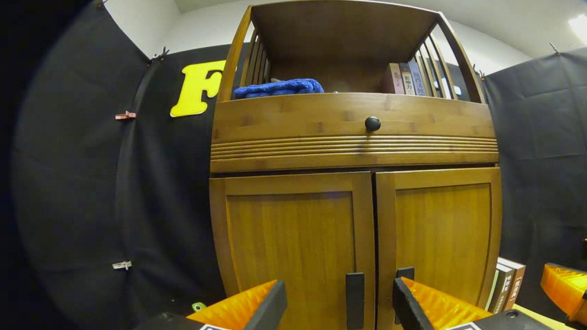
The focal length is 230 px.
**Question:** Give a pixel on the shoe cabinet, and its distance along the optical axis in centimeters.
**Answer:** x=355, y=201, 34.0 centimeters

